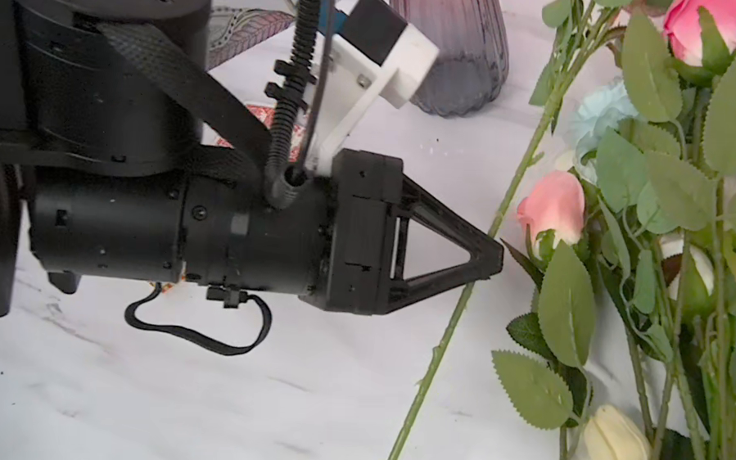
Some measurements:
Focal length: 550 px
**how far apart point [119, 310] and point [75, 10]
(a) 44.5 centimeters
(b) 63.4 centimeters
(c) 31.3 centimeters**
c

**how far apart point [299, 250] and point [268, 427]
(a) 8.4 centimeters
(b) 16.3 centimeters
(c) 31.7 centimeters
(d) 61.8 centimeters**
b

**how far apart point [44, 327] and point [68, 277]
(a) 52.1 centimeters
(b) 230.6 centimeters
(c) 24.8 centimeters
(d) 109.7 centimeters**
c

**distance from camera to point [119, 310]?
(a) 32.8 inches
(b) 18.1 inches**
b

